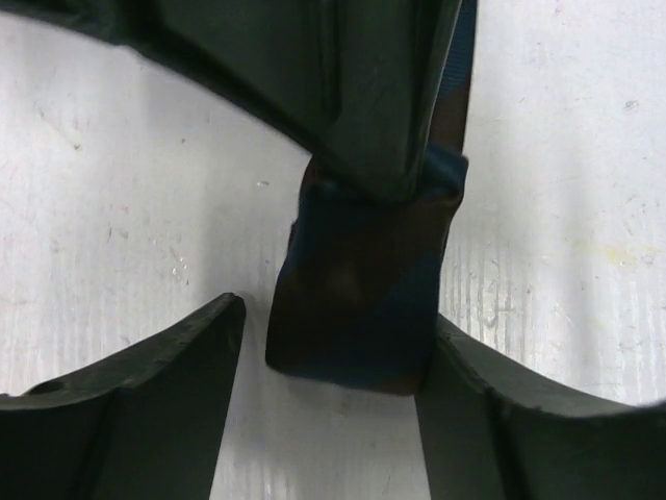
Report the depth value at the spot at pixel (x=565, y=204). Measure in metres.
Close to 0.154 metres.
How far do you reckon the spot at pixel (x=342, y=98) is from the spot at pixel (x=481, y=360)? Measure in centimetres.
Roughly 6.3 centimetres.
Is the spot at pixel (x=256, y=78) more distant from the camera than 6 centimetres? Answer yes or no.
yes
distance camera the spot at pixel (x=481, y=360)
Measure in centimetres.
It's about 9.0 centimetres away.
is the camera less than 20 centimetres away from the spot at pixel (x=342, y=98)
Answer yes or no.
yes
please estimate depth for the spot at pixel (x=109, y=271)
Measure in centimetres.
15.8 centimetres from the camera.
